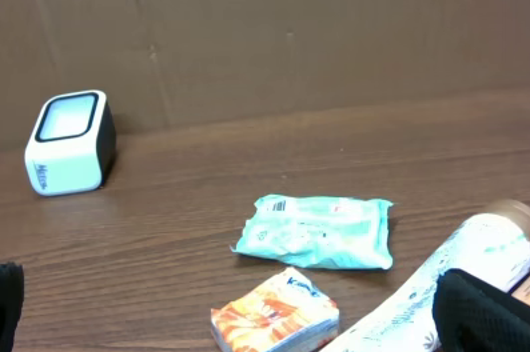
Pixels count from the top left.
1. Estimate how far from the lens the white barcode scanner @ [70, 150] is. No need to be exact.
about 0.52 m
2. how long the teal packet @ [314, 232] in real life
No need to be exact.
about 0.12 m
